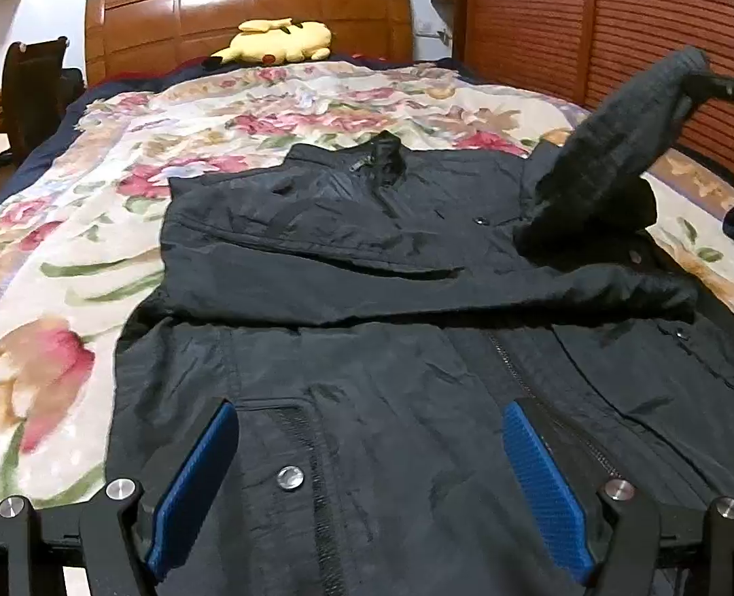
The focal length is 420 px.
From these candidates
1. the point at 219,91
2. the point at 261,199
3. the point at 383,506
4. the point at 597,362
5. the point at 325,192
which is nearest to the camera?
the point at 383,506

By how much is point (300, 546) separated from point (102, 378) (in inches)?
7.60

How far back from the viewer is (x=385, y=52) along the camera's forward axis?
1.636 m

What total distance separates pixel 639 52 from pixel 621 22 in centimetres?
10.1

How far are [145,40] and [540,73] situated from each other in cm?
147.3

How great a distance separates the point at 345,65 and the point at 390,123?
0.761m

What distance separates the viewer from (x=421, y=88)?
1134 mm

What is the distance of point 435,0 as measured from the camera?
5.173 feet

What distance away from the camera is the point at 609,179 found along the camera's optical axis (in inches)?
9.66

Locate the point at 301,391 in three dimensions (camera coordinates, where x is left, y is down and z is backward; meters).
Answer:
(0.040, 0.056, -0.247)

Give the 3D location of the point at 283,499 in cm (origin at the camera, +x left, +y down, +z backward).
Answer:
(4.1, 9.9, -18.6)

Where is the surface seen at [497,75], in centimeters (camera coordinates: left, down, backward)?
(-46.7, -79.7, -130.2)

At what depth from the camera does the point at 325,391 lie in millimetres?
245

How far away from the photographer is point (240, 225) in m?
0.374

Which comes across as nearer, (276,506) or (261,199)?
(276,506)

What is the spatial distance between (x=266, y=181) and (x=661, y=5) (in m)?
0.968

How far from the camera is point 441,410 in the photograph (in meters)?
0.230

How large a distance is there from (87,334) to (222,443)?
27.4 centimetres

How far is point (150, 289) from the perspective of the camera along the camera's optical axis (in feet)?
1.119

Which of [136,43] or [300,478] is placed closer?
[300,478]

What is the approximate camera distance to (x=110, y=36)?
1207 millimetres

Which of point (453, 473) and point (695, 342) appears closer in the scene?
point (453, 473)

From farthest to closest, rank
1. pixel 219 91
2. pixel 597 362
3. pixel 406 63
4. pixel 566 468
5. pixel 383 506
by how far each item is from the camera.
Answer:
pixel 406 63, pixel 219 91, pixel 597 362, pixel 383 506, pixel 566 468
